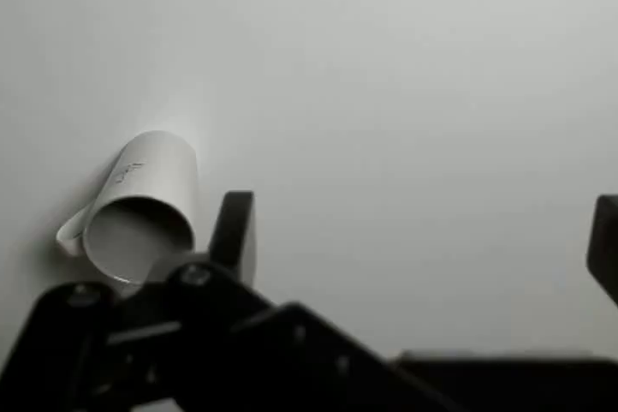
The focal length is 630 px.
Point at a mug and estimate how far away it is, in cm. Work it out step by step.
Pixel: (132, 228)
Edge pixels: (100, 272), (195, 151)
Apparent span = √((195 - 100)² + (272 - 151)²) = 154 px
Physical span ≈ 13.6 cm
Distance = focal length · physical span / apparent span = 630 · 13.6 / 154 = 55.6 cm
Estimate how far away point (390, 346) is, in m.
0.743
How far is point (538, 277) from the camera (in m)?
0.718
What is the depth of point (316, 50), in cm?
56.3
